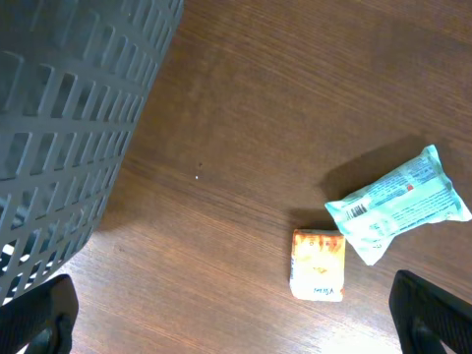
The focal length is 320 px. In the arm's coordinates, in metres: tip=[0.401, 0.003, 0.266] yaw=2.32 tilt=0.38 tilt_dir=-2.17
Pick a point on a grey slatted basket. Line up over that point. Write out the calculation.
Grey slatted basket: at (39, 67)
Spot straight below the gripper: (255, 188)
Gap right in the picture ~ -0.099 m
Gap up in the picture ~ 0.080 m
Picture right, in the arm's axes = (cos(yaw), sin(yaw)) = (cos(2.32), sin(2.32)) = (-0.681, 0.732)
Picture up, in the arm's axes = (-sin(yaw), cos(yaw)) = (-0.732, -0.681)
Move = gap right * picture right + gap up * picture up = -0.099 * (-0.681, 0.732) + 0.080 * (-0.732, -0.681) = (0.009, -0.127) m
Goal = tip + move = (0.401, 0.003) + (0.009, -0.127) = (0.410, -0.124) m
Length of the move = sqrt(0.009**2 + (-0.127)**2) = 0.127 m
Already lined up (within 0.02 m)? 0.127 >= 0.02, so no
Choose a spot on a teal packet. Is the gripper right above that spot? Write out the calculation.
Teal packet: at (413, 198)
Spot straight below the gripper: (255, 188)
Gap right in the picture ~ 0.158 m
Gap up in the picture ~ -0.002 m
Picture right, in the arm's axes = (cos(yaw), sin(yaw)) = (cos(2.32), sin(2.32)) = (-0.681, 0.732)
Picture up, in the arm's axes = (-sin(yaw), cos(yaw)) = (-0.732, -0.681)
Move = gap right * picture right + gap up * picture up = 0.158 * (-0.681, 0.732) + (-0.002) * (-0.732, -0.681) = (-0.106, 0.117) m
Goal = tip + move = (0.401, 0.003) + (-0.106, 0.117) = (0.295, 0.120) m
Length of the move = sqrt((-0.106)**2 + 0.117**2) = 0.158 m
Lined up (within 0.02 m)? 0.158 >= 0.02, so no
